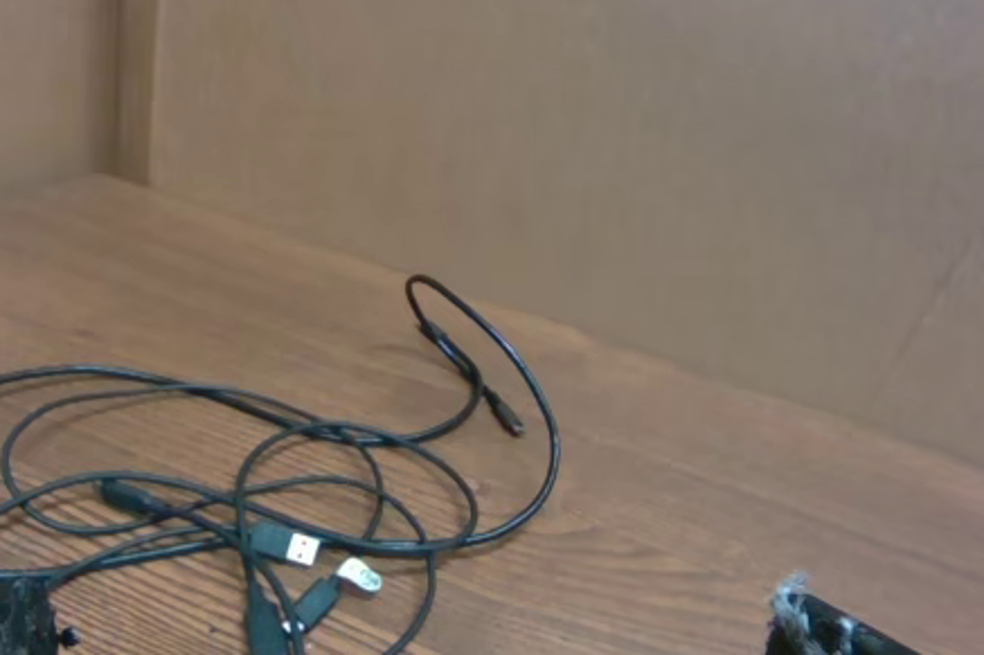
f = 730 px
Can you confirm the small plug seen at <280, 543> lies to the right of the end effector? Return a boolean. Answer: false
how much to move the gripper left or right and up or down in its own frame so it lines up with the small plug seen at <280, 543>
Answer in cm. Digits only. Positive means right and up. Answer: (-6.3, -14.6)
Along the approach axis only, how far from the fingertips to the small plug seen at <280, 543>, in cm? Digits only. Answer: 19.1
